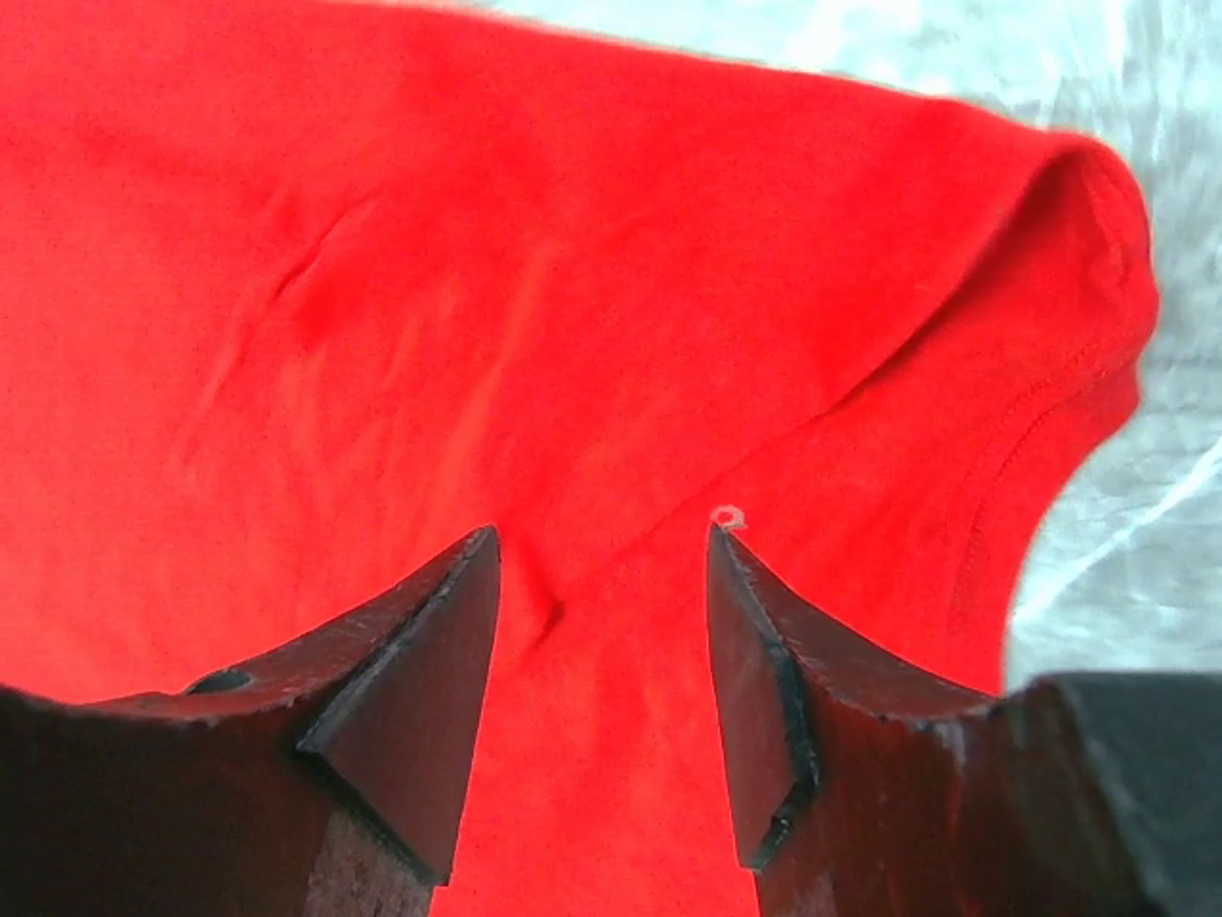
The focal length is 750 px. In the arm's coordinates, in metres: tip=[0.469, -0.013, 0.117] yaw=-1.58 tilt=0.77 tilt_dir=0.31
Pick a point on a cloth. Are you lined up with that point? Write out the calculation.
Cloth: pixel (371, 281)
Spot straight below the gripper: (706, 466)
Offset right in the picture ≈ -0.124 m
Offset up in the picture ≈ 0.062 m
Picture right, in the arm's axes = (cos(yaw), sin(yaw)) = (cos(-1.58), sin(-1.58)) = (-0.009, -1.000)
Picture up, in the arm's axes = (-sin(yaw), cos(yaw)) = (1.000, -0.009)
Move = offset right · picture right + offset up · picture up = -0.124 · (-0.009, -1.000) + 0.062 · (1.000, -0.009) = (0.063, 0.123) m
Target = tip + move = (0.469, -0.013) + (0.063, 0.123) = (0.532, 0.110) m
Distance to move = √(0.063² + 0.123²) = 0.138 m
Lined up (within 0.02 m)? 0.138 ≥ 0.02, so no
